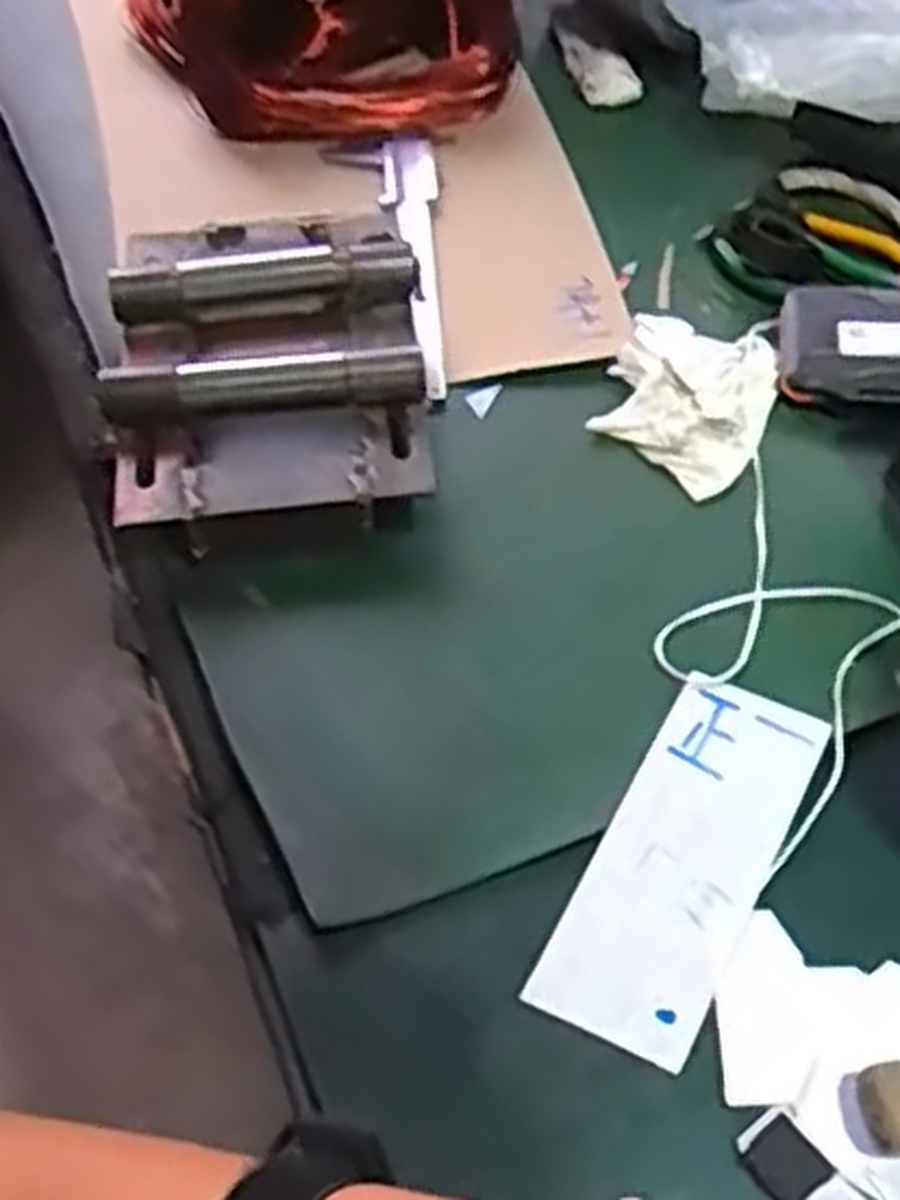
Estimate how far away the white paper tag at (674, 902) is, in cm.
47.4
